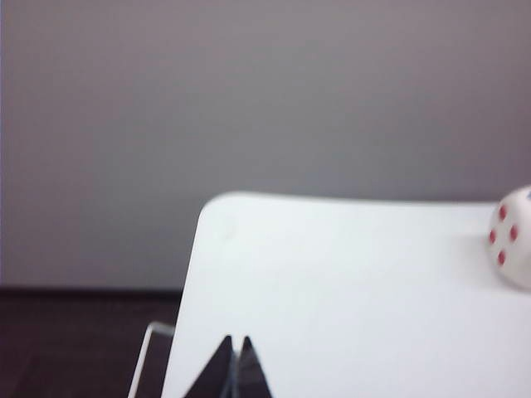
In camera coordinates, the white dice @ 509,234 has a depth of thirty-eight centimetres.
